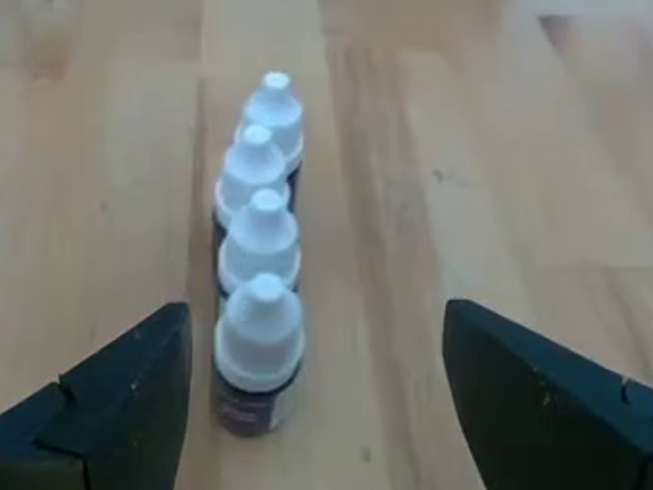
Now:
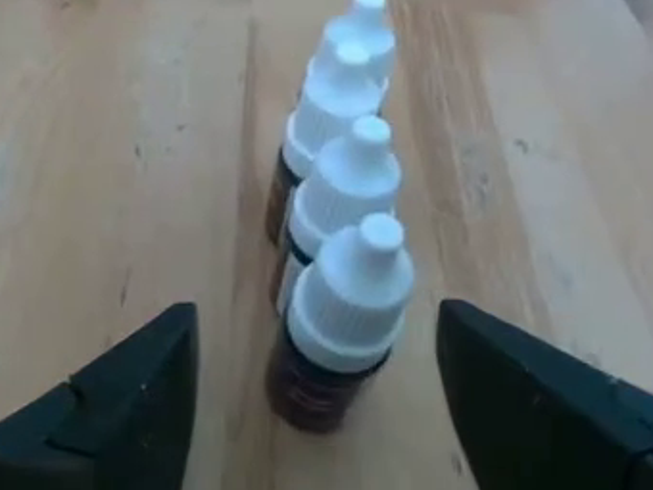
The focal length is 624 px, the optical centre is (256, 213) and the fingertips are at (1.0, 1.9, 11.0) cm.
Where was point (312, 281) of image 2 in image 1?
[223, 322]
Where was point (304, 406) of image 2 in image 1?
[236, 418]
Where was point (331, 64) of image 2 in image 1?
[242, 142]
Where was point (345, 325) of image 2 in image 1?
[252, 356]
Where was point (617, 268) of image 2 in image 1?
[514, 280]
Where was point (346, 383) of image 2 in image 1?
[262, 399]
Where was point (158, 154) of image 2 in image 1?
[120, 208]
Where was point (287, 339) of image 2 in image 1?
[215, 365]
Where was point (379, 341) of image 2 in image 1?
[282, 365]
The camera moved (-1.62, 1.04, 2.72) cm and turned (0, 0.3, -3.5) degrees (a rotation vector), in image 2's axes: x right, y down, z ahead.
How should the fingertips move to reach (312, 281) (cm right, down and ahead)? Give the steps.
Same point in image 1: (223, 322)
Lens distortion: small
Without the rotation = (223, 322) rotated by (0, -0.3, 3.5) degrees = (213, 320)
Disparity in x = 213 − 312 = -99 px
Pixels from centre = 213 − 256 = -43 px
Depth = (focal length × move right − pixels from centre × move ahead) / disparity = (624 × (-1.62) − (-43) × 2.72) / (-99) = (-1010.88 − (-116.96)) / (-99) = -893.92 / (-99) = 9.0 cm
Right of the camera = (x − centre x) × depth / focal length = (312 − 256) × 9.0 / 624 = 0.8 cm
Down from the camera = (y − centre y) × depth / focal length = (281 − 213) × 9.0 / 624 = 1.0 cm
Offset = (right, down, depth) − fingertips = (0.8, 1.0, 9.0) − (1.0, 1.9, 11.0) = (-0.2, -0.9, -2.0) cm
Between the fingers? maybe
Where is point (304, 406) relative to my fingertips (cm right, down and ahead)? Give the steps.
Same point in image 1: (236, 418)
Lens distortion: small
Without the rotation = (236, 418) rotated by (0, -0.3, 3.5) degrees = (220, 416)
Disparity in x = 220 − 304 = -84 px
Pixels from centre = 220 − 256 = -36 px
Depth = (focal length × move right − pixels from centre × move ahead) / disparity = (624 × (-1.62) − (-36) × 2.72) / (-84) = (-1010.88 − (-97.92)) / (-84) = -912.96 / (-84) = 10.9 cm
Right of the camera = (x − centre x) × depth / focal length = (304 − 256) × 10.9 / 624 = 0.8 cm
Down from the camera = (y − centre y) × depth / focal length = (406 − 213) × 10.9 / 624 = 3.4 cm
Offset = (right, down, depth) − fingertips = (0.8, 3.4, 10.9) − (1.0, 1.9, 11.0) = (-0.2, 1.5, -0.1) cm
Between the fingers? maybe
